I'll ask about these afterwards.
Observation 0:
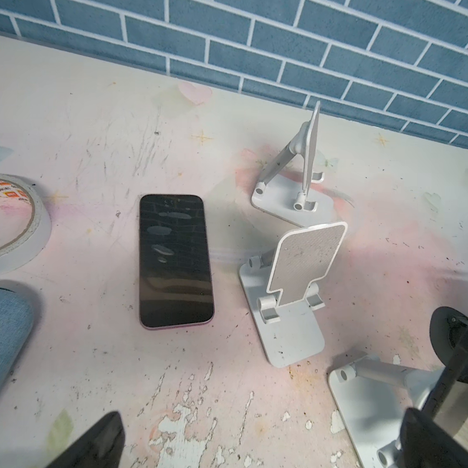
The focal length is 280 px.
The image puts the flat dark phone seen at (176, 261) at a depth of 0.299 m.
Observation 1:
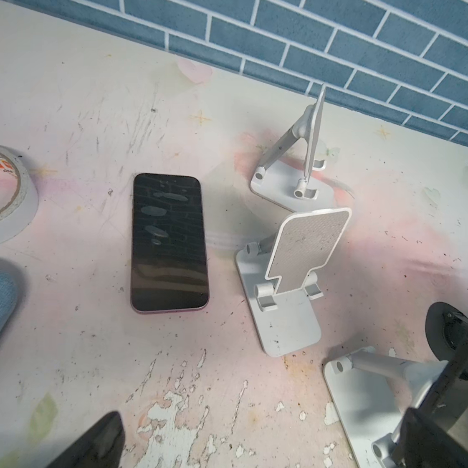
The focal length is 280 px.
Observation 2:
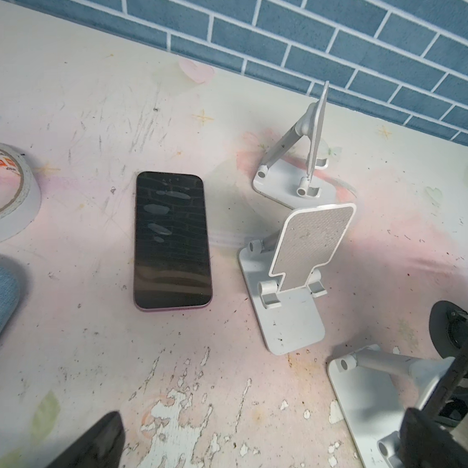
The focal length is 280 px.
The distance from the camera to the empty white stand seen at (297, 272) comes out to 0.264 m.
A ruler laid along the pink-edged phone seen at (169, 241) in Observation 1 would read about 0.148 m.
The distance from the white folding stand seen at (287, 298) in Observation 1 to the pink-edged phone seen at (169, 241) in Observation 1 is 0.134 m.
